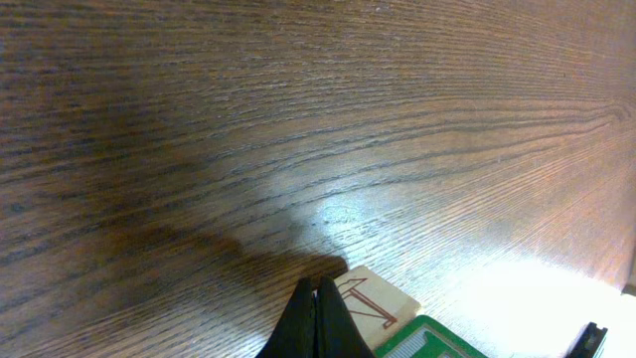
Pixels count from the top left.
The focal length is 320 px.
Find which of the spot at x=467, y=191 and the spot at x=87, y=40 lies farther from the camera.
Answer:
the spot at x=467, y=191
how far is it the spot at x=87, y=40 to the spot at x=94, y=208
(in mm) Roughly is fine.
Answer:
36 millimetres
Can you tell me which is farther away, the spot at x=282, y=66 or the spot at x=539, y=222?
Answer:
the spot at x=539, y=222
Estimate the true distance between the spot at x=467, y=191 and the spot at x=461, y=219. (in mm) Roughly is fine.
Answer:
16 millimetres
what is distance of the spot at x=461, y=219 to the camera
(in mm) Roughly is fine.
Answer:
178 millimetres
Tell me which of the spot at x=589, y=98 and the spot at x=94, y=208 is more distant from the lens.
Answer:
the spot at x=589, y=98
